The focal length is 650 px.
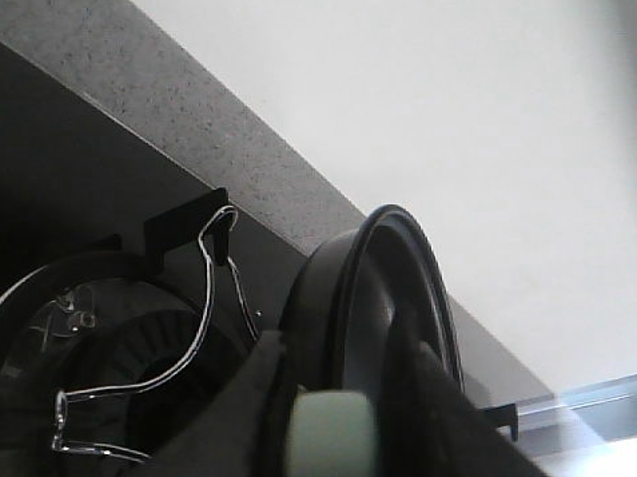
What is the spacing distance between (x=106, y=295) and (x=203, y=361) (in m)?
0.052

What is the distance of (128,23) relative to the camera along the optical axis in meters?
0.406

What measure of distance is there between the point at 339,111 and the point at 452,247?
26.5 centimetres

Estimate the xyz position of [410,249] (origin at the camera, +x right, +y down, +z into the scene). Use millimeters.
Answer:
(36, 4, 257)

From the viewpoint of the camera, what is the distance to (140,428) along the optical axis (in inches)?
10.22

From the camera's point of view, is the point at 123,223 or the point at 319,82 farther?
the point at 319,82

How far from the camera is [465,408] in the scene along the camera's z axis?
0.094 metres

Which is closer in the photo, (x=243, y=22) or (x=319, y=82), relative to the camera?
(x=243, y=22)

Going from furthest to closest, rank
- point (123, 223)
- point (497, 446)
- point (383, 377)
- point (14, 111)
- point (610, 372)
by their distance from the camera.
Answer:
point (610, 372)
point (123, 223)
point (14, 111)
point (383, 377)
point (497, 446)

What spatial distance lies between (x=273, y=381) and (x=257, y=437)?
0.065ft

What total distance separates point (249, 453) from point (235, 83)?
0.431 metres

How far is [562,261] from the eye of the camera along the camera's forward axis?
75.9cm

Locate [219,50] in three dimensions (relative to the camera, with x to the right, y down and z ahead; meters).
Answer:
(-0.068, -0.129, 0.453)

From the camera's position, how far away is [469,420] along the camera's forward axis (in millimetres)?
90

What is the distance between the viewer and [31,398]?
0.247m

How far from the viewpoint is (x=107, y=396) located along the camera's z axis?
24.5 cm

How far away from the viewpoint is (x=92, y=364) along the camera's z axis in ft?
0.847

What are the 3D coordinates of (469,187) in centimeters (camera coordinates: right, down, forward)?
(14.2, -4.8, 61.1)

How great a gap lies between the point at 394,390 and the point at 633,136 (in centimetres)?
52.6

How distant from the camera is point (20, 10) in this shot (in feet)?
1.084

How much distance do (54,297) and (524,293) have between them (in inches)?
26.58

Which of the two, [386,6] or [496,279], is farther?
[496,279]

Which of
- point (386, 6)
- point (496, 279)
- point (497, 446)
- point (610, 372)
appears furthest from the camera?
point (610, 372)
